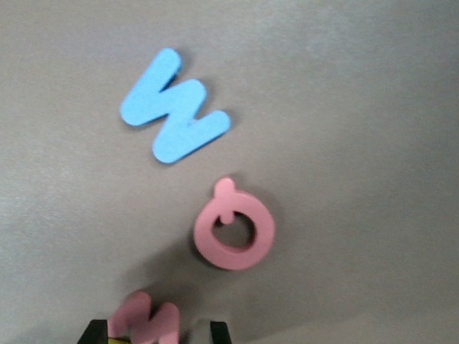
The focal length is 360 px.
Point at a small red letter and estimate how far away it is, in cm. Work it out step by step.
Position in the image: (146, 324)
Opposite edges: (116, 309), (179, 336)
Apparent size = sqrt((179 - 116)**2 + (336 - 309)**2) = 69 px
Real size ~ 3.1 cm
Depth = focal length * real size / apparent size = 360 * 3.1 / 69 = 16.2 cm
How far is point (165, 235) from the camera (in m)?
0.158
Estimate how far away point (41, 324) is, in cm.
17.5
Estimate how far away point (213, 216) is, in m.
0.146
